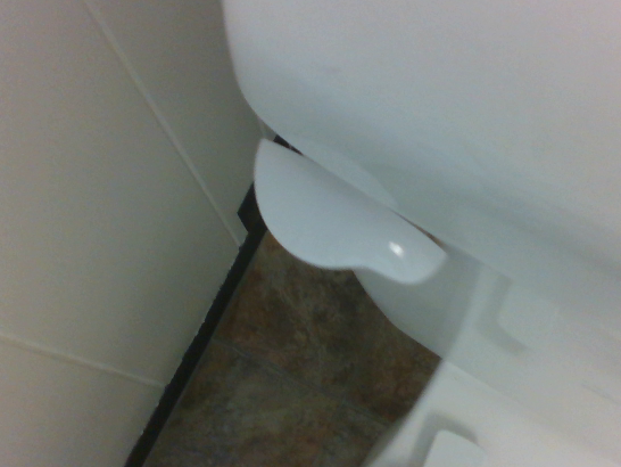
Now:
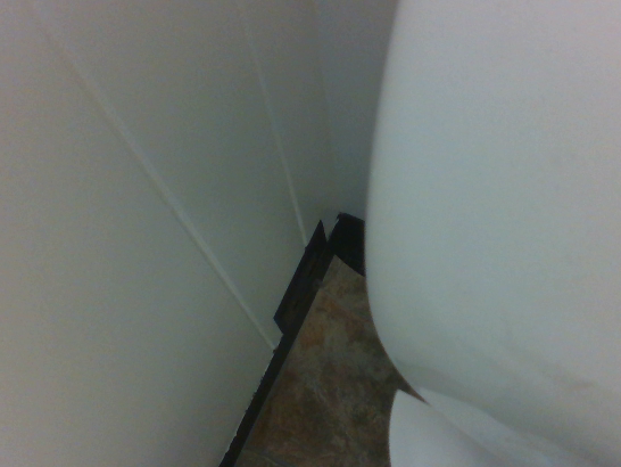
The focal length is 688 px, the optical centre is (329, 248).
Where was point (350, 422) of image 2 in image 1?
[311, 318]
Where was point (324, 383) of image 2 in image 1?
[289, 284]
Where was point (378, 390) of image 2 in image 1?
[337, 291]
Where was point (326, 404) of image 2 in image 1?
[290, 303]
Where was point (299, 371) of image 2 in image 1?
[266, 273]
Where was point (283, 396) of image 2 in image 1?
[251, 295]
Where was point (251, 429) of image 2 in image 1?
[220, 323]
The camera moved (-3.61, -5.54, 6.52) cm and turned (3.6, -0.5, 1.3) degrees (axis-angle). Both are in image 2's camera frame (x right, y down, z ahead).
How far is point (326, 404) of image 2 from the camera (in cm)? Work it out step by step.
Match in image 1: (290, 303)
Lens distortion: small
Without the rotation = (290, 303) rotated by (-3.6, 0.5, -1.3) degrees = (298, 348)
Disparity in y = 348 − 404 = -56 px
Pixels from centre = 348 − 248 = 100 px
Depth = (focal length × move down − pixels from centre × move ahead) / disparity = (688 × (-5.54) − 100 × 6.52) / (-56) = (-3811.52 − 652) / (-56) = -4463.52 / (-56) = 79.7 cm
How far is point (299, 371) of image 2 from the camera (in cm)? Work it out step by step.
Match in image 1: (266, 273)
Lens distortion: small
Without the rotation = (266, 273) rotated by (-3.6, 0.5, -1.3) degrees = (273, 318)
Disparity in y = 318 − 371 = -53 px
Pixels from centre = 318 − 248 = 70 px
Depth = (focal length × move down − pixels from centre × move ahead) / disparity = (688 × (-5.54) − 70 × 6.52) / (-53) = (-3811.52 − 456.4) / (-53) = -4267.92 / (-53) = 80.5 cm
